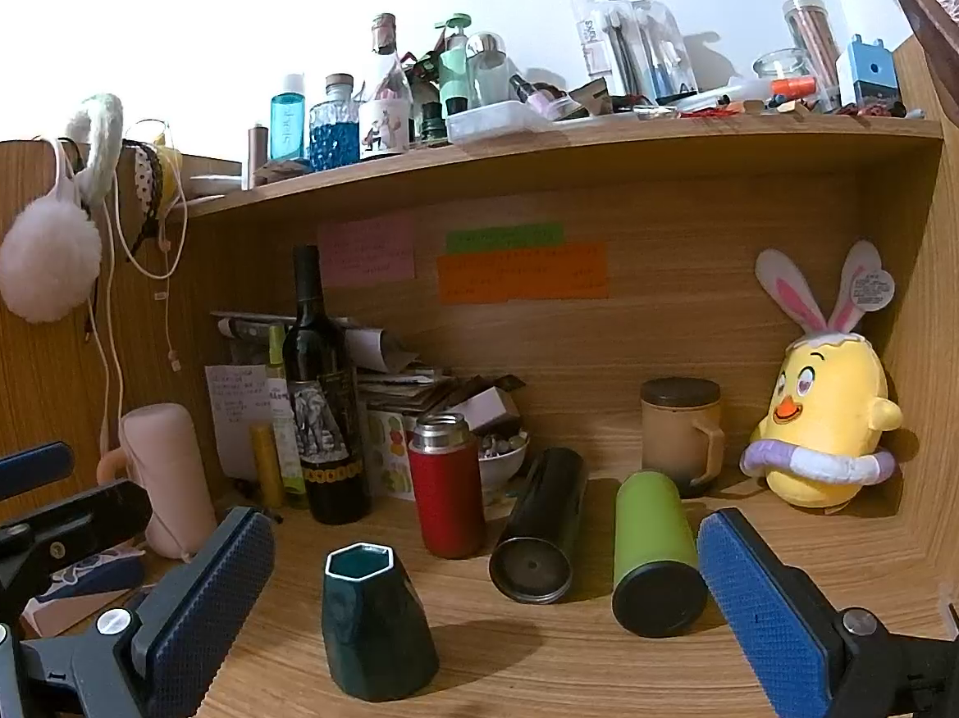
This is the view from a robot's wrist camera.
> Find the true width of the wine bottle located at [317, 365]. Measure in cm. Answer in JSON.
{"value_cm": 6.9}
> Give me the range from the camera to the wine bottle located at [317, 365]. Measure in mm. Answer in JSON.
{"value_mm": 491}
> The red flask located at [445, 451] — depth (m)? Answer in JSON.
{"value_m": 0.424}
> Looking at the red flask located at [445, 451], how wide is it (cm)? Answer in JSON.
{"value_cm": 5.8}
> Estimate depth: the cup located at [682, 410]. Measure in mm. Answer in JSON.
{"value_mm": 487}
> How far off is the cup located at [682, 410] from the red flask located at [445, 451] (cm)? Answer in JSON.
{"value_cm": 24.5}
